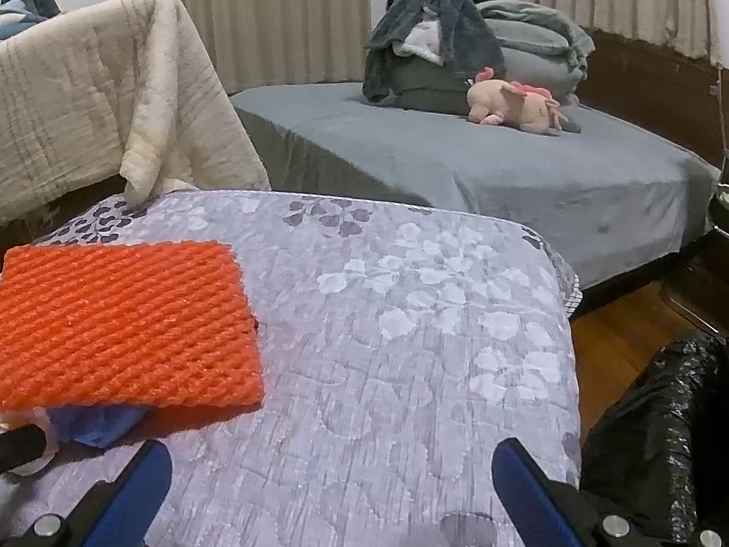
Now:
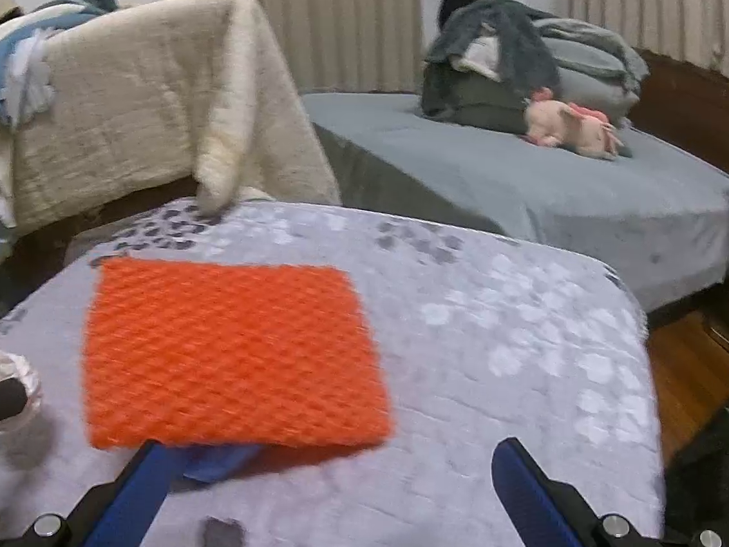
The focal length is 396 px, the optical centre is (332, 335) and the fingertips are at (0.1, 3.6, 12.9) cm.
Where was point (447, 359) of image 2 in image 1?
[337, 324]
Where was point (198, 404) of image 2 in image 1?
[73, 368]
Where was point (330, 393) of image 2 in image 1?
[198, 357]
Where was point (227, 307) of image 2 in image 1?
[107, 282]
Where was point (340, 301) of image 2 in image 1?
[218, 271]
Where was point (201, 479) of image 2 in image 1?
[92, 443]
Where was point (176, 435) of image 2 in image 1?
[52, 395]
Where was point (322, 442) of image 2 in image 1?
[190, 403]
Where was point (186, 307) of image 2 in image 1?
[71, 285]
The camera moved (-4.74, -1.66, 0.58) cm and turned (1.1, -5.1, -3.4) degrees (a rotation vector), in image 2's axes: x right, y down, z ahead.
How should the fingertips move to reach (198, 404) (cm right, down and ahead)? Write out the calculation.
Match in image 1: (73, 368)
Lens distortion: too large to triangulate
Estimated depth ≈ 15.0 cm
Right of the camera ≈ -5.3 cm
Down from the camera ≈ 2.8 cm
Offset = (right, down, depth) - fingertips = (-5.3, 2.8, 15.0) - (0.1, 3.6, 12.9) = (-5.4, -0.8, 2.1) cm
Would closing now pinch that exact spot? no
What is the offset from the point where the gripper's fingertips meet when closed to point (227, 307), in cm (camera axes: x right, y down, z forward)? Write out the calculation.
Match in image 1: (107, 282)
Lens distortion: too large to triangulate
Estimated depth ≈ 18.1 cm
Right of the camera ≈ -5.0 cm
Down from the camera ≈ -1.3 cm
Offset = (right, down, depth) - fingertips = (-5.0, -1.3, 18.1) - (0.1, 3.6, 12.9) = (-5.1, -4.9, 5.2) cm
Would closing now pinch that exact spot? no
